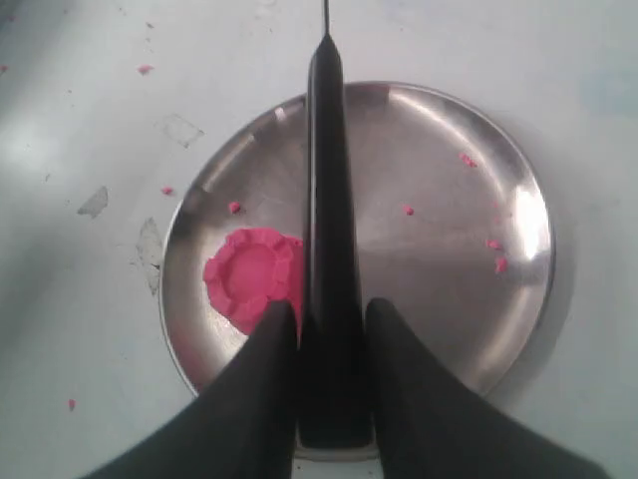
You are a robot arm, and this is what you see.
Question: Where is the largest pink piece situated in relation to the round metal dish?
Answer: On the dish

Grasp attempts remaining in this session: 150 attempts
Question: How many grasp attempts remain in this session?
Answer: There are 150 attempts remaining in this session.

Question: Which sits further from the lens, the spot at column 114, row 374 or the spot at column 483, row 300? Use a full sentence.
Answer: Out of the spot at column 483, row 300 and the spot at column 114, row 374, the one further from the camera is the spot at column 114, row 374.

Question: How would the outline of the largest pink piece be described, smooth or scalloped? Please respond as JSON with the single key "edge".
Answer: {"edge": "scalloped"}

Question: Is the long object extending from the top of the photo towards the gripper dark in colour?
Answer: Yes, it is dark

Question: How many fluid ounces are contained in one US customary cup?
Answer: 8 fluid ounces

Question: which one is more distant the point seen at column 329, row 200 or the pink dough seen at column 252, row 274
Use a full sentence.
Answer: In terms of distance to the camera, between the point seen at column 329, row 200 and the pink dough seen at column 252, row 274 the larger belongs to the pink dough.

